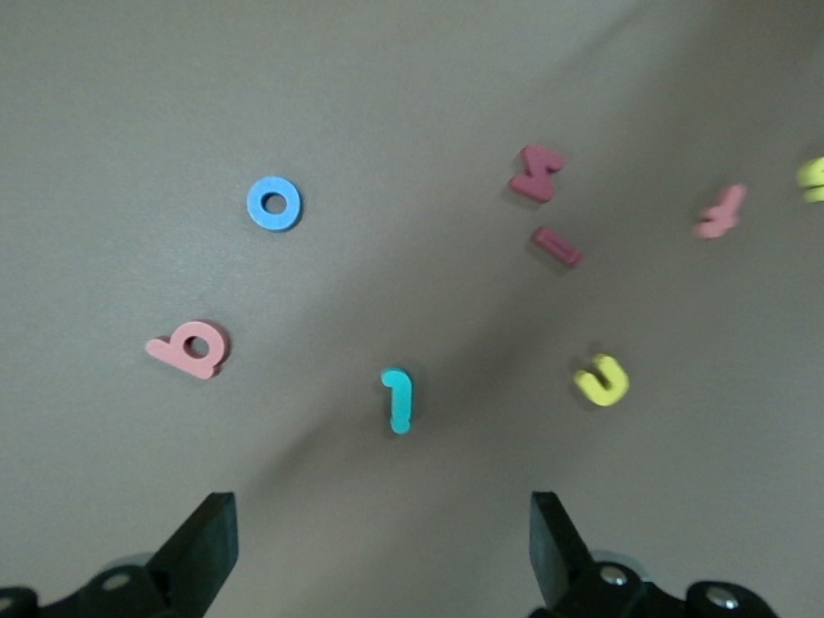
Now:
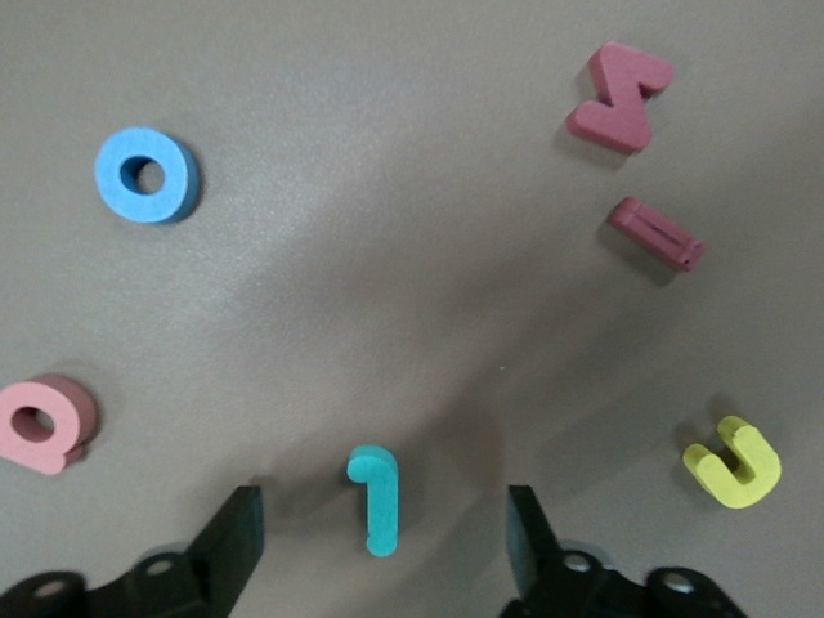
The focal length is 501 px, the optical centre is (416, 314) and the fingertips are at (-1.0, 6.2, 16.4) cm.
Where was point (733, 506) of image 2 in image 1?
[603, 405]
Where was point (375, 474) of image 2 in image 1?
[397, 383]
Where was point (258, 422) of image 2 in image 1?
[328, 351]
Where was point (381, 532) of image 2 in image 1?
[400, 418]
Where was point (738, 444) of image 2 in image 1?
[603, 368]
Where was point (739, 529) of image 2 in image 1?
[607, 421]
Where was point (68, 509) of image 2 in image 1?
[212, 402]
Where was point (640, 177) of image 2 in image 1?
[548, 215]
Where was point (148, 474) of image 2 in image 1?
[261, 383]
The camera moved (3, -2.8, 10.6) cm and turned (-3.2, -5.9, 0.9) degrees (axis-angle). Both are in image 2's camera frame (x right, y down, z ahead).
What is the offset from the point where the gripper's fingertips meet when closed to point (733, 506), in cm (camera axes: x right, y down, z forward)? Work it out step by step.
In image 1: (603, 405)
Lens distortion: small
Corrected for the turn = (603, 405) rotated by (3.2, 5.9, -0.9) degrees = (664, 376)
Parallax in y = 376 - 506 = -130 px
Pixels from centre = 376 - 314 = 62 px
Depth = (focal length · move down - pixels from centre · move ahead) / parallax = (501 · (-2.8) - 62 · 10.6) / (-130) = (-1402.8 - 657.2) / (-130) = -2060 / (-130) = 15.8 cm
Right of the camera = (x - centre x) · depth / focal length = (733 - 416) · 15.8 / 501 = 10.0 cm
Down from the camera = (y - centre y) · depth / focal length = (506 - 314) · 15.8 / 501 = 6.1 cm
From the fingertips = (right, down, depth) - fingertips = (10.0, 6.1, 15.8) - (-1.0, 6.2, 16.4) = (11.0, -0.1, -0.6) cm
Would closing now pinch that exact spot? no
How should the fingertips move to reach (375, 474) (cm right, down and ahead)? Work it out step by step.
In image 1: (397, 383)
Lens distortion: small
Corrected for the turn = (397, 383) rotated by (3.2, 5.9, -0.9) degrees = (449, 355)
Parallax in y = 355 - 474 = -119 px
Pixels from centre = 355 - 314 = 41 px
Depth = (focal length · move down - pixels from centre · move ahead) / parallax = (501 · (-2.8) - 41 · 10.6) / (-119) = (-1402.8 - 434.6) / (-119) = -1837.4 / (-119) = 15.4 cm
Right of the camera = (x - centre x) · depth / focal length = (375 - 416) · 15.4 / 501 = -1.3 cm
Down from the camera = (y - centre y) · depth / focal length = (474 - 314) · 15.4 / 501 = 4.9 cm
From the fingertips = (right, down, depth) - fingertips = (-1.3, 4.9, 15.4) - (-1.0, 6.2, 16.4) = (-0.3, -1.3, -1.0) cm
Would closing now pinch that exact spot? maybe
